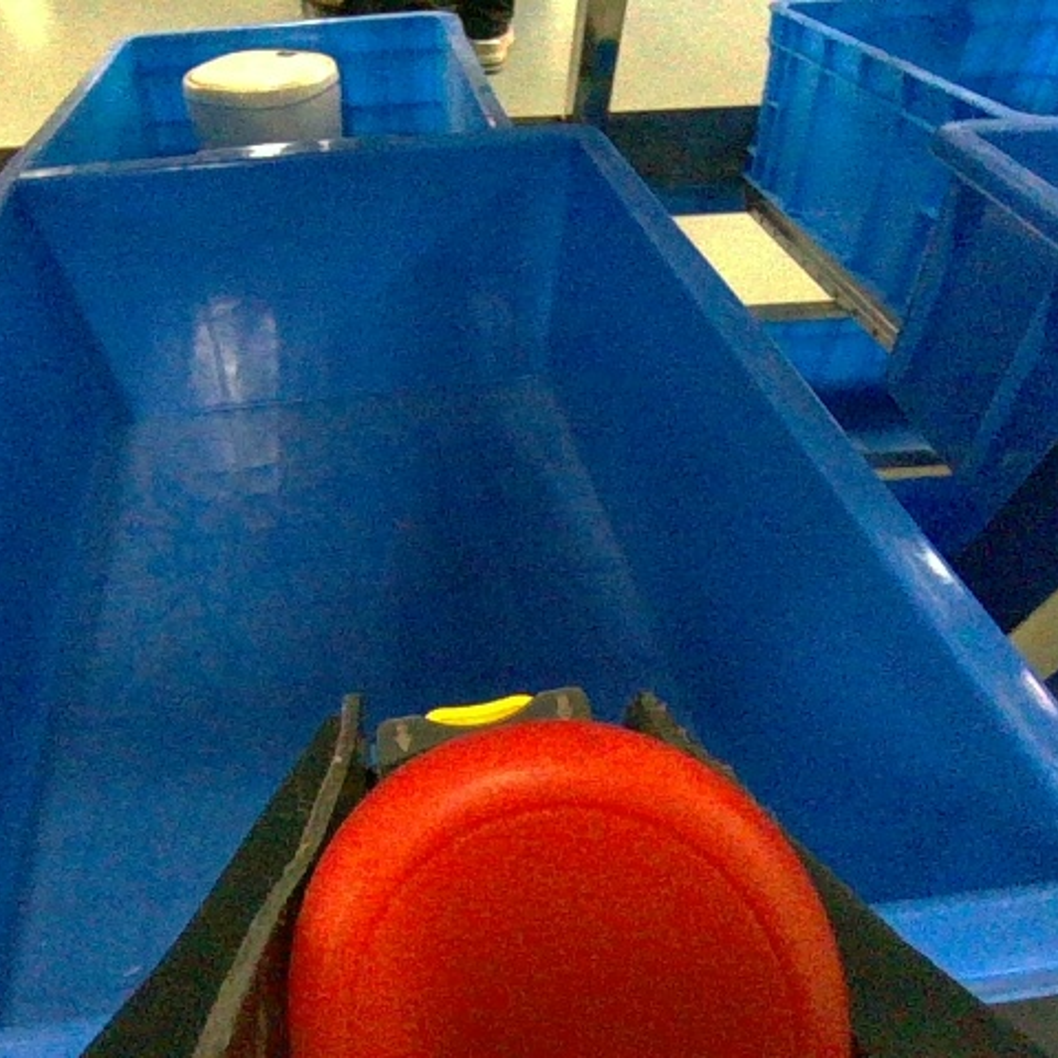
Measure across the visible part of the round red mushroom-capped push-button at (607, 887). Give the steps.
Actual span ≈ 3.6 cm
Endpoints: (307, 887), (814, 887)
Span in pixels = 814 - 307 = 507 px
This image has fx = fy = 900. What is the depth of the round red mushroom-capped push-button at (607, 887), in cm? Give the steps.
Depth = focal length * actual span / span in pixels = 900 * 3.6 / 507 = 6.4 cm
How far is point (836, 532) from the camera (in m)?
0.289
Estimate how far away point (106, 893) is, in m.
0.374
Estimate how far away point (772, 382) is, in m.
0.333
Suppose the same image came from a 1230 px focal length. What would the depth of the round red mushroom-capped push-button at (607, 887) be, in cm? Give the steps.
Depth = focal length * actual span / span in pixels = 1230 * 3.6 / 507 = 8.7 cm
